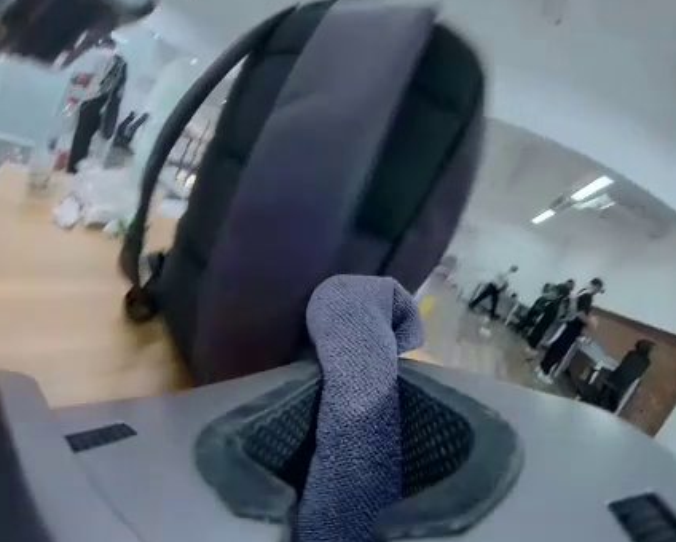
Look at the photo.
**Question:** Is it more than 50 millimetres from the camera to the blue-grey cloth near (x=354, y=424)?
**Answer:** Yes.

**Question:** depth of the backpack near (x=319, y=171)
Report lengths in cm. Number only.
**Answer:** 12.1

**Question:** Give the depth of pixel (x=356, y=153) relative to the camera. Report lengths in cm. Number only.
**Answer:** 11.7

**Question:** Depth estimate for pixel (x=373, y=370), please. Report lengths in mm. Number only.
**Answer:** 90

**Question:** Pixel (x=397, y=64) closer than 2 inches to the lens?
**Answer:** No.

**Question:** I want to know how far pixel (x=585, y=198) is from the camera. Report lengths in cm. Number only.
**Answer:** 238.3

